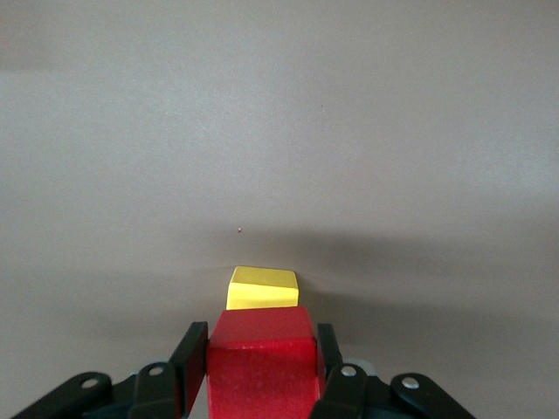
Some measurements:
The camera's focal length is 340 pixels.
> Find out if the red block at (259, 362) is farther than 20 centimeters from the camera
no
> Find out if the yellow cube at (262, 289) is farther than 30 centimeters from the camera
no
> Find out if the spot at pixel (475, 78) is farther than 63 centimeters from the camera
no
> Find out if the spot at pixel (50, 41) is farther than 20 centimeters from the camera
yes
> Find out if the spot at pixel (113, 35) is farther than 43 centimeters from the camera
no
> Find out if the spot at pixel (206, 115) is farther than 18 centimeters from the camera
yes
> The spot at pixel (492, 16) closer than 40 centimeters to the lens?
yes
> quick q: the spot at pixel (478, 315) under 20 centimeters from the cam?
no
